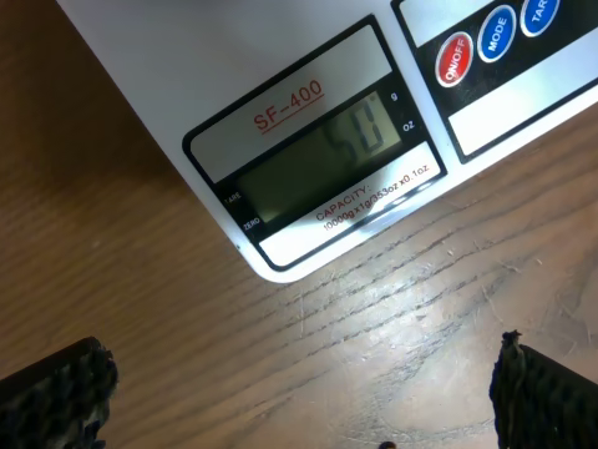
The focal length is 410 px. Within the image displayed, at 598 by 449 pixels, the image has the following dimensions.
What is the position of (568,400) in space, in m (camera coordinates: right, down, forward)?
(0.049, 0.032, 0.072)

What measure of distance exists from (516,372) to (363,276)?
0.077 meters

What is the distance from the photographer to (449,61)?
0.402ft

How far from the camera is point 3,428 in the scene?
0.065 meters

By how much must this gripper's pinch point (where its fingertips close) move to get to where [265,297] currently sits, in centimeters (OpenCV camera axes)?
(-1.4, -0.5, 6.7)

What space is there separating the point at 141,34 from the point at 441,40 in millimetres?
87

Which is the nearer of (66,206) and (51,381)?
(51,381)

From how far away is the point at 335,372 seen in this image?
173 mm

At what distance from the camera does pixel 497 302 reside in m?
0.167

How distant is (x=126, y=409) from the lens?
0.174 m

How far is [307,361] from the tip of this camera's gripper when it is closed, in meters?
0.080

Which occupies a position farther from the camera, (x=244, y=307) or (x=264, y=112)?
(x=244, y=307)

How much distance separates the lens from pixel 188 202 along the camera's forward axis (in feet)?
0.495

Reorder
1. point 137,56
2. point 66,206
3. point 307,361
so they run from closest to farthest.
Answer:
point 137,56 < point 66,206 < point 307,361

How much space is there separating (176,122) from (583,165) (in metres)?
0.150

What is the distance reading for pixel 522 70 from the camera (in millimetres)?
126

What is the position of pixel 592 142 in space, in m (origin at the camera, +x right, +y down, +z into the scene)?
(0.112, -0.031, 0.150)

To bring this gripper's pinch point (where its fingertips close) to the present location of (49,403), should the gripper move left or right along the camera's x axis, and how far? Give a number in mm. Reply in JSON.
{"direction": "left", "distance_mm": 48}

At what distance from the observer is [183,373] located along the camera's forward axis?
0.171 metres

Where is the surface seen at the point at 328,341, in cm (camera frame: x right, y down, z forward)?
(1.2, 4.9, 16.9)

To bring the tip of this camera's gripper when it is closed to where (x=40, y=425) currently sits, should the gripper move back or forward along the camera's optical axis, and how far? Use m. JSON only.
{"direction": "back", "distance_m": 0.020}

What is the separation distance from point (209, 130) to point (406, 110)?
61 mm

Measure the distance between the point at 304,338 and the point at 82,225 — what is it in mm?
97

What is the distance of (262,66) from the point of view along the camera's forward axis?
4.65 inches

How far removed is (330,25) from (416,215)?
0.076 m

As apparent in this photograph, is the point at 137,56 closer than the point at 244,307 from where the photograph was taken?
Yes

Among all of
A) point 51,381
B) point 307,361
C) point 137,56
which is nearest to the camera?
point 51,381
